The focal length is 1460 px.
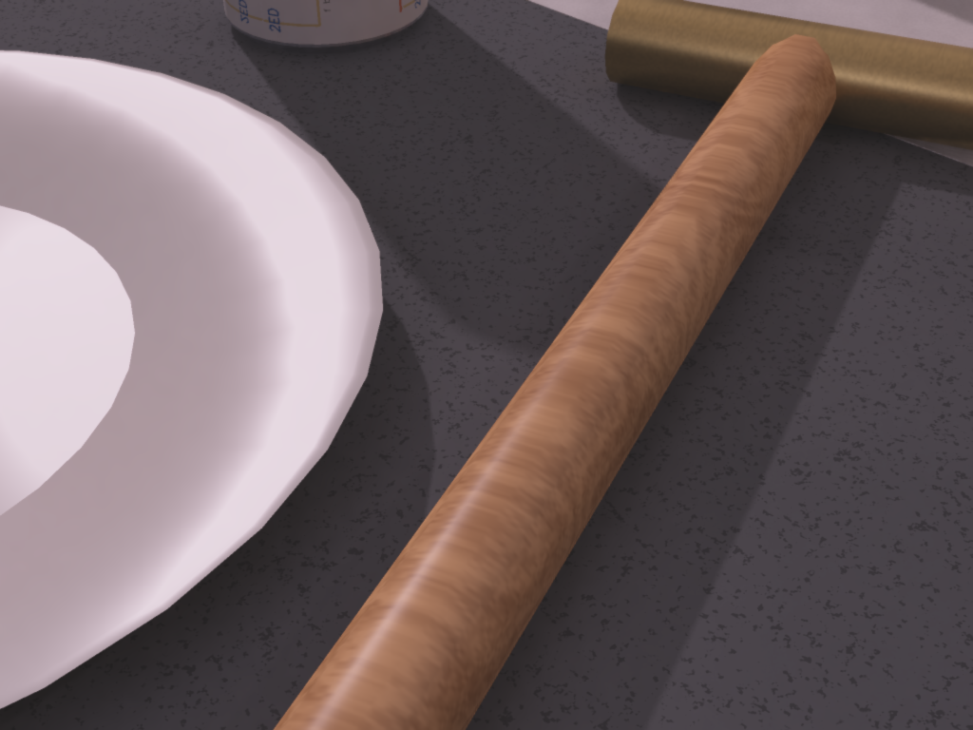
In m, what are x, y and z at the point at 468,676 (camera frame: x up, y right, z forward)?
(-0.049, -0.003, 0.229)

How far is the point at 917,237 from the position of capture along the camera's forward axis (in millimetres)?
365

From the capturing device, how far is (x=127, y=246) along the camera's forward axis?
0.356m

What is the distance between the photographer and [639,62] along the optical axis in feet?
1.368

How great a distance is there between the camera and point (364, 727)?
0.213m

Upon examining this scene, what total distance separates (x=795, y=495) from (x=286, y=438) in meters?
0.101

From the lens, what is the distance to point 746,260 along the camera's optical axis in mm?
358

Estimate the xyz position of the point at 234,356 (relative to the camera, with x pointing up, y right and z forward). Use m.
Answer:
(0.002, -0.054, 0.310)

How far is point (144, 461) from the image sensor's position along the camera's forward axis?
285 millimetres

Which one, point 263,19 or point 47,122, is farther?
point 263,19

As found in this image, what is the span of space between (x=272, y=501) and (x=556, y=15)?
26.2 cm

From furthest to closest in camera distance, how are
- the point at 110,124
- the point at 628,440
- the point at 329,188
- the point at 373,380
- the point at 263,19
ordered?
the point at 263,19
the point at 110,124
the point at 329,188
the point at 373,380
the point at 628,440

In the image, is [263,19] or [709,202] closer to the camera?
[709,202]

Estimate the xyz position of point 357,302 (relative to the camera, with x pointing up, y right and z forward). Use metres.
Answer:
(0.013, -0.028, 0.313)

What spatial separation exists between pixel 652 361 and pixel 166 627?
0.107 metres

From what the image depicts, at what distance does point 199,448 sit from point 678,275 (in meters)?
0.106

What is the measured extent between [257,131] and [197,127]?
18 mm

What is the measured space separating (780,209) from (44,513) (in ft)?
0.658

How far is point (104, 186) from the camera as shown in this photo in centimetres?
37.4

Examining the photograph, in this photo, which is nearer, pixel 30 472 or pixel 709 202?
pixel 30 472

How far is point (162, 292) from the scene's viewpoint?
33.9cm

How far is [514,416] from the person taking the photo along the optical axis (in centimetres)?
27.2

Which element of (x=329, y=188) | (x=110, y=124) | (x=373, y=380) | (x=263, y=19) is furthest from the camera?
(x=263, y=19)
